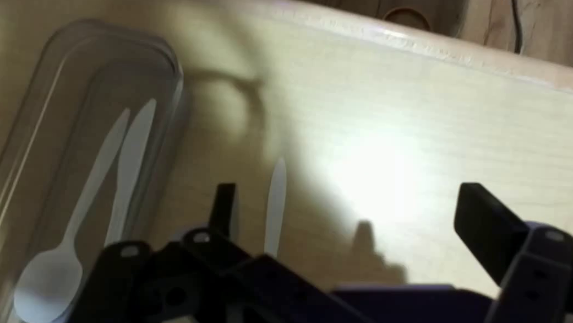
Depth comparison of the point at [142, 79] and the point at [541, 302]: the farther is the point at [142, 79].
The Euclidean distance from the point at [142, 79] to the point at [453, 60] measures 22 cm.
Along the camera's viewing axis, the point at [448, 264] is 26 cm out.
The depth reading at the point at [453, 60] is 28 cm.
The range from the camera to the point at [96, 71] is 28 cm.
